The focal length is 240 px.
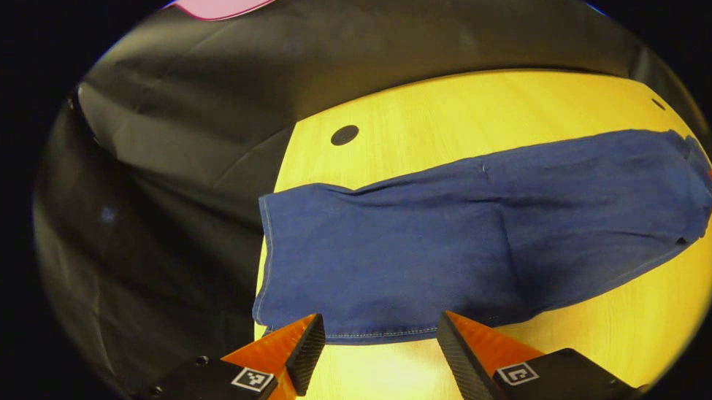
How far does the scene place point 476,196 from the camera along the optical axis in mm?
199

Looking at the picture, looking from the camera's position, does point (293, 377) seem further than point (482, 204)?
No

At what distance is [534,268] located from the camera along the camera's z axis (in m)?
0.14

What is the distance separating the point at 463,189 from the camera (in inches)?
8.15

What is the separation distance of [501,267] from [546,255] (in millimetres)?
44

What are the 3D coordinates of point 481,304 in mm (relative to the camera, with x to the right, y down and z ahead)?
(101, 94, 150)

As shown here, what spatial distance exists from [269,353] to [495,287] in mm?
172

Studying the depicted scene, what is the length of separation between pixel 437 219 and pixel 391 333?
125 mm

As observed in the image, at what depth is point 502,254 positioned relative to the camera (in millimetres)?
164

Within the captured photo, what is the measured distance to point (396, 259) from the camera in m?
0.20

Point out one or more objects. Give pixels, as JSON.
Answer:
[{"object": "jeans", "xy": [479, 239]}, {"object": "wooden desk", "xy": [464, 112]}]

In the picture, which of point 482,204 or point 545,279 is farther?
point 482,204

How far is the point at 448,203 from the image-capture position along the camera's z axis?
0.21m

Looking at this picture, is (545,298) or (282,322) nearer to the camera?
(545,298)

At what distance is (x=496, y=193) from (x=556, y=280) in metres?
0.11

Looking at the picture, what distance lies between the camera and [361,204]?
0.830ft

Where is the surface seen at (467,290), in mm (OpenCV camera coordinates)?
(91, 83, 161)

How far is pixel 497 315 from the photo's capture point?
0.454 feet
